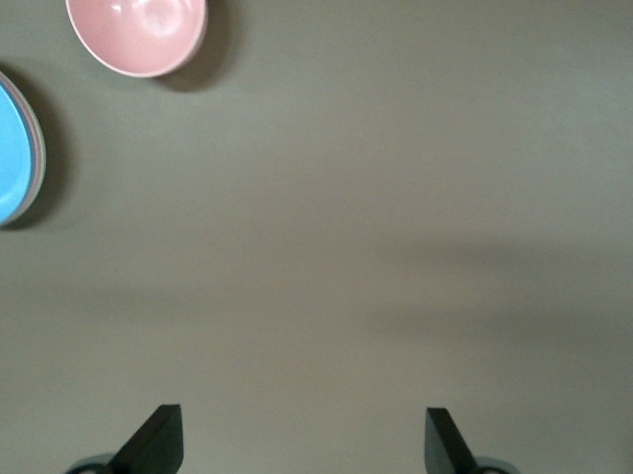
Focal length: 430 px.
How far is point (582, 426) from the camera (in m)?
0.554
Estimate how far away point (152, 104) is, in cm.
47.7
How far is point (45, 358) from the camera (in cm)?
56.7
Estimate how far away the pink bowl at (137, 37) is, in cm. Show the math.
Real span ≈ 12.3 cm
Edge pixels: (80, 38), (202, 38)
Span in the image = 202 - 80 = 122 px
Depth = focal length * real span / span in the image = 430 * 12.3 / 122 = 43.4 cm
